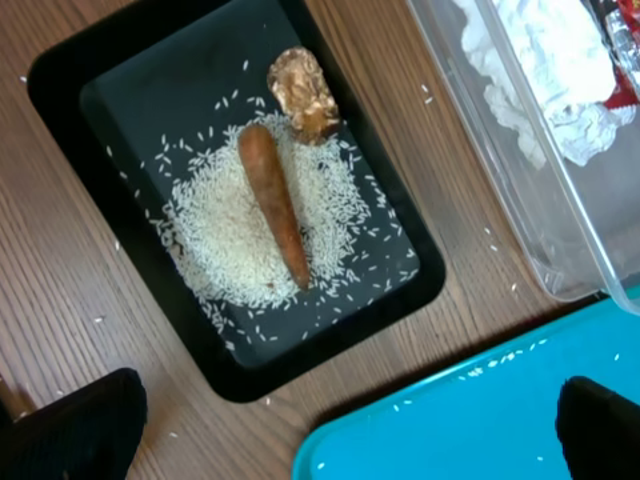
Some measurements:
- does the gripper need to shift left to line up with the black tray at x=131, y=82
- yes
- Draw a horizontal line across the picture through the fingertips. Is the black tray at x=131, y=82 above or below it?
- above
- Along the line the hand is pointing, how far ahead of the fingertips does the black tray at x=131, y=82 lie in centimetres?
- 26.0 centimetres
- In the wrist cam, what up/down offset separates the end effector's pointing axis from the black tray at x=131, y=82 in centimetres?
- up by 3.9 centimetres
